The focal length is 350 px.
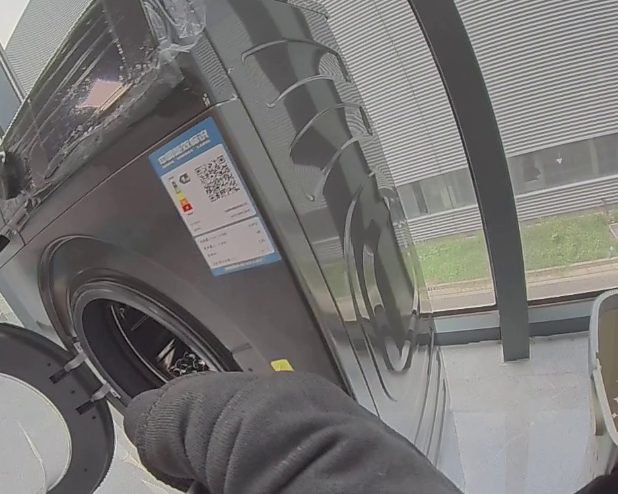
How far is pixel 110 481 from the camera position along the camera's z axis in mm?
832

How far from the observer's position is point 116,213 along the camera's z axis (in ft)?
0.941

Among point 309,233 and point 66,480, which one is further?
point 66,480

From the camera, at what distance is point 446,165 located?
0.794 metres

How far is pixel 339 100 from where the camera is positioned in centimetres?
43.3

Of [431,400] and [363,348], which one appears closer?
[363,348]

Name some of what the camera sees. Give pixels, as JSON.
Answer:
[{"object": "cloth", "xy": [355, 483]}]

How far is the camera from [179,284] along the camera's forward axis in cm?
30.9

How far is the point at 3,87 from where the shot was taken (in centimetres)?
108.8

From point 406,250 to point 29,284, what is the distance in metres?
0.612

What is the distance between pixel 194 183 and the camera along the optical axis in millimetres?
244

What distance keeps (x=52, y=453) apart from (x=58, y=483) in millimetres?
86

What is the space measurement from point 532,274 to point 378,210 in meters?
0.619

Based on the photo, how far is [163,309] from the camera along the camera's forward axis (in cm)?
34.5

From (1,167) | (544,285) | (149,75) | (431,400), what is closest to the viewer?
(149,75)

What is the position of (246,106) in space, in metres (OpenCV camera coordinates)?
(-0.041, -0.100, 0.238)

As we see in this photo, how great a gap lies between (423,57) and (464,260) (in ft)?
1.595

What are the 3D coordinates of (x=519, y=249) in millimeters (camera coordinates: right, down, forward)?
(439, -3, 695)
